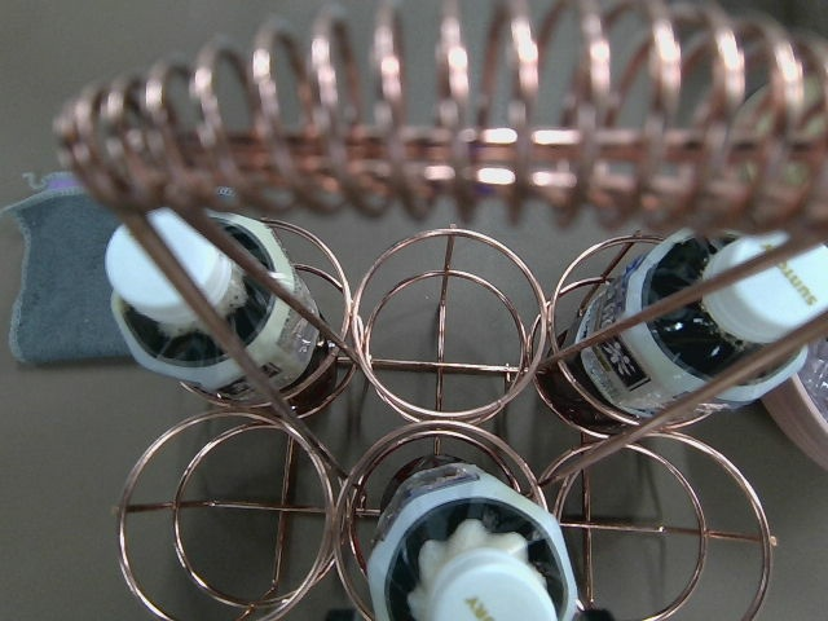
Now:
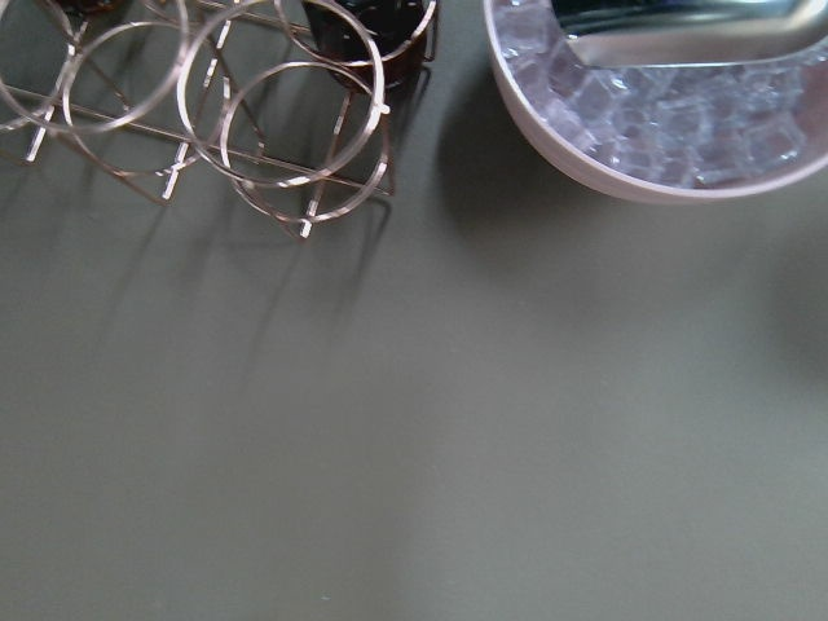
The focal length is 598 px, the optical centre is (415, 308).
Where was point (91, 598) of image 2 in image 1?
out of view
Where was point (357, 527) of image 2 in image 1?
out of view
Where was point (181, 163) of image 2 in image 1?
hidden
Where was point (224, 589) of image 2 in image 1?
out of view
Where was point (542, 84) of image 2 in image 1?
out of view
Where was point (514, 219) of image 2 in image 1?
[790, 520]
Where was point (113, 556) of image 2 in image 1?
out of view
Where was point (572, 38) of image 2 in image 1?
out of view
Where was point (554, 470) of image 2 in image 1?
out of view
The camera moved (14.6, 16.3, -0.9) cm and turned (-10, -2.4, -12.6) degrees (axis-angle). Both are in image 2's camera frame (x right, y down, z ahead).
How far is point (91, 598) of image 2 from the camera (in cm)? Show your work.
In image 1: out of view, so can't triangulate
Estimated depth ~ 34.4 cm
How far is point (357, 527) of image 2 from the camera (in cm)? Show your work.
In image 1: out of view, so can't triangulate
Estimated depth ~ 34.7 cm
